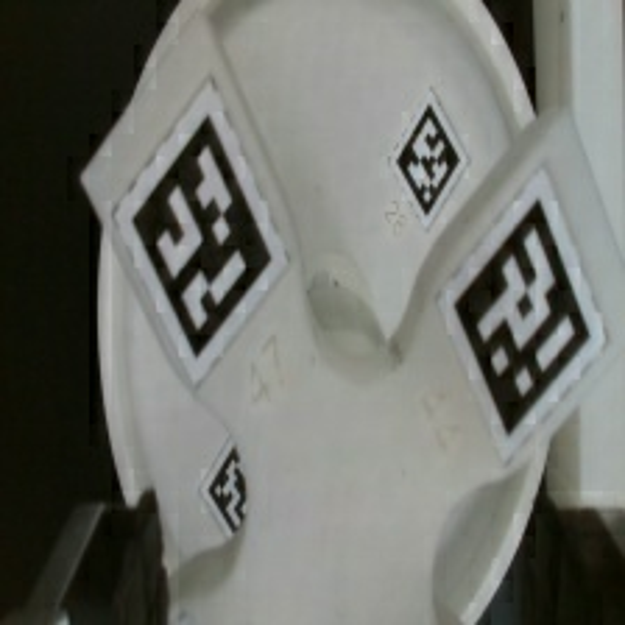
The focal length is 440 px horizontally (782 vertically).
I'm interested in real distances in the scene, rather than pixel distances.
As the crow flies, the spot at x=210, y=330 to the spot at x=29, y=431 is 178 mm.
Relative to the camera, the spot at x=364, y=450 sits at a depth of 88 mm.
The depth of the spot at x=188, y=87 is 80 mm.
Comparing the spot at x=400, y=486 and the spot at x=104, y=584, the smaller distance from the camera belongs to the spot at x=104, y=584.
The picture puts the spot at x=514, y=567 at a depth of 215 mm.
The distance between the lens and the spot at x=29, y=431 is 214 mm.
